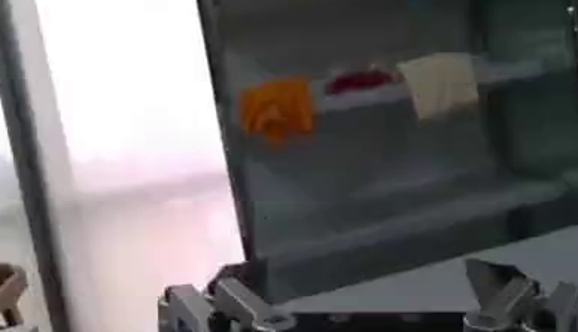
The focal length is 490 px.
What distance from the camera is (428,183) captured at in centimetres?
167.7

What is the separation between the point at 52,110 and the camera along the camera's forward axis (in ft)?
5.83

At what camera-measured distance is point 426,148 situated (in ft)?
5.50

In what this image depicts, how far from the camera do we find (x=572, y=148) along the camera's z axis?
1.33 m

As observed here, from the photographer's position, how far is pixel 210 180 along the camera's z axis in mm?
1811

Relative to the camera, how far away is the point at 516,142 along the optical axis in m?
1.63

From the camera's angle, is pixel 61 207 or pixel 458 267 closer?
pixel 458 267

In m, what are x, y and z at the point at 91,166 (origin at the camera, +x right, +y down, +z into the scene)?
(-0.685, -0.002, 1.795)

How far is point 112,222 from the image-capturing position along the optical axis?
1.81 meters

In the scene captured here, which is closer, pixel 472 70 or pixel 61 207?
pixel 472 70

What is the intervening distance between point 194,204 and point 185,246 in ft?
0.51

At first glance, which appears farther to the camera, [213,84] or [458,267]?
[213,84]

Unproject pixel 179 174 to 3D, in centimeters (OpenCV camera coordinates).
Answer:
(-38.5, 3.0, 180.7)

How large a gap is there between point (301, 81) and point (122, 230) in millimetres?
941

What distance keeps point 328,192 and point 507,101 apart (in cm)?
68.5

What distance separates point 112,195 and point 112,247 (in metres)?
0.18

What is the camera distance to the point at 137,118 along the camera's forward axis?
5.871ft

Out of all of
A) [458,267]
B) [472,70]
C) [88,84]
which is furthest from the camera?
[88,84]

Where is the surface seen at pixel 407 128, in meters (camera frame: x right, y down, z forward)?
(0.411, -0.129, 1.665)

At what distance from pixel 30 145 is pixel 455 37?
1524 mm

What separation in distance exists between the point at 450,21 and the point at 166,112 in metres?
1.06

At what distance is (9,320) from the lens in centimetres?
150.1

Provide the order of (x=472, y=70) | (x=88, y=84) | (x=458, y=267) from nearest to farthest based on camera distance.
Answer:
(x=458, y=267) < (x=472, y=70) < (x=88, y=84)
